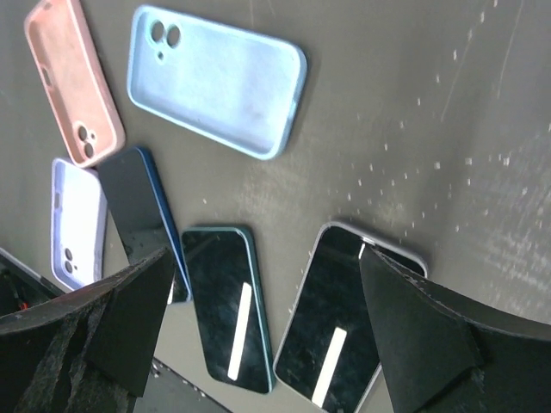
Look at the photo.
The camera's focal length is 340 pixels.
Please tell me the depth of the light blue case @ [228, 83] as seen from the camera. Answer in cm.
About 24.4 cm
Is the light blue case @ [228, 83] left or right of the gripper, and by how much? Answer in cm.
3.0 cm to the left
how far is the pink phone case @ [56, 27] away from the gripper tips
Answer in cm.
About 32.9 cm
